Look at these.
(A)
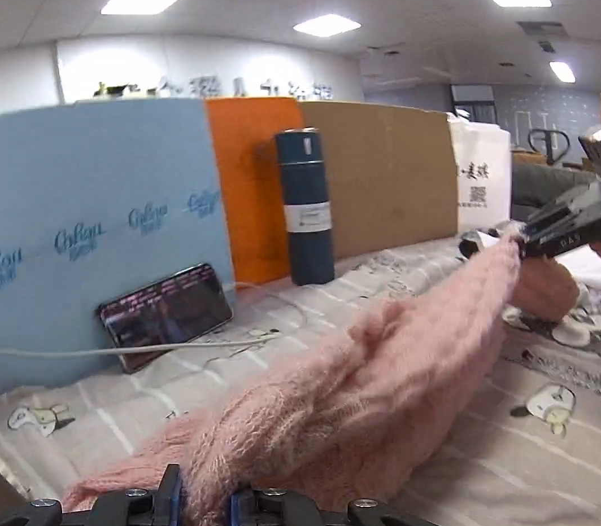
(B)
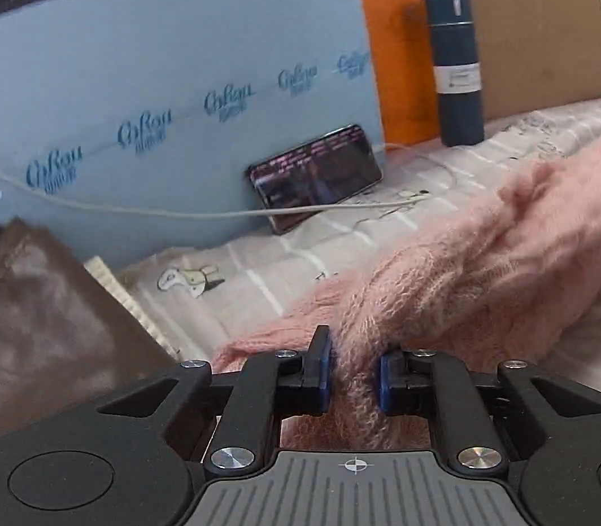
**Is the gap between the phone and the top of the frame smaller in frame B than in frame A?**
yes

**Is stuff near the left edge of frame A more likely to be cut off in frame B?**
no

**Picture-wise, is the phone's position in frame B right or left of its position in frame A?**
right

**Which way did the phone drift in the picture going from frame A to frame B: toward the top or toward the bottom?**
toward the top

